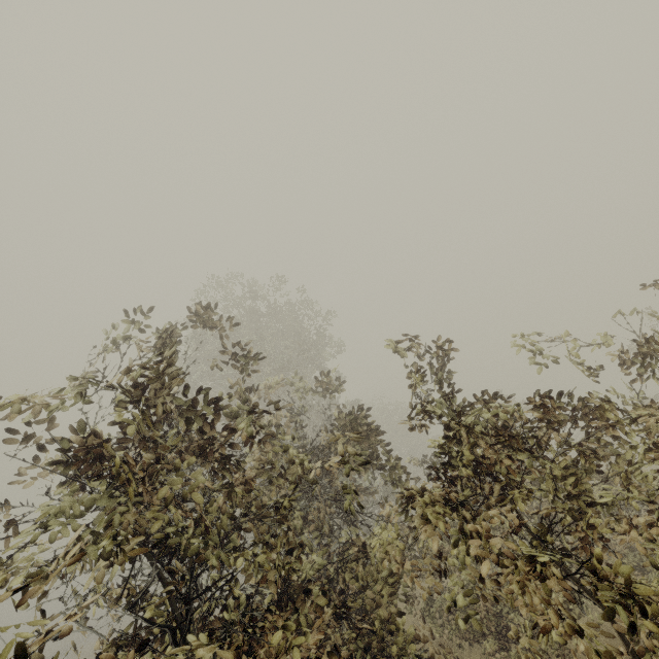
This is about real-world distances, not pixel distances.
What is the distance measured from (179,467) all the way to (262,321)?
1560 cm

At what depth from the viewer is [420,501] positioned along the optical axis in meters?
3.09

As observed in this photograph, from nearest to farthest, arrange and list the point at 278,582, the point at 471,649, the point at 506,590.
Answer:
the point at 506,590 < the point at 278,582 < the point at 471,649

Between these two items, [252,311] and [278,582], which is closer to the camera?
[278,582]

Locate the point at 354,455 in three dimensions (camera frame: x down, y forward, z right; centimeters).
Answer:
(114, 298, 23)

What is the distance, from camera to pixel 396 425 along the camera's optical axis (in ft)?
113

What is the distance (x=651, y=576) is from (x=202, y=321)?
33.6ft

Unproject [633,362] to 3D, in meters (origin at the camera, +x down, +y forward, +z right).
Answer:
(0.43, 4.28, 3.95)

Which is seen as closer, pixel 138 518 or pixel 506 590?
pixel 138 518

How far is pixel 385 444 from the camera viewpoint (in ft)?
20.6

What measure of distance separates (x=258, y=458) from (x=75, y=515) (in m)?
2.01

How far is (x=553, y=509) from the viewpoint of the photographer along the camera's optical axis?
3.12 meters

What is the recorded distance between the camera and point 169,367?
312 cm

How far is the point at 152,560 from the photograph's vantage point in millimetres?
3221

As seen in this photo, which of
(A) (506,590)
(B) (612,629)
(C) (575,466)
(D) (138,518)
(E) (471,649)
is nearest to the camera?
(D) (138,518)

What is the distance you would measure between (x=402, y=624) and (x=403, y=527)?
14.8ft

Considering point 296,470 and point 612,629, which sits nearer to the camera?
point 296,470

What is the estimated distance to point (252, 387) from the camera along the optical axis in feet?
18.2

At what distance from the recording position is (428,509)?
300 centimetres

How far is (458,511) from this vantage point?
3062mm

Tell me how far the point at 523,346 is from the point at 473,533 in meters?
2.57

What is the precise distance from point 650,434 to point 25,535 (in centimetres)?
572

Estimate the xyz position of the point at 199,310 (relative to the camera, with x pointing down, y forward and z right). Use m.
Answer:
(-0.30, 5.12, -2.02)
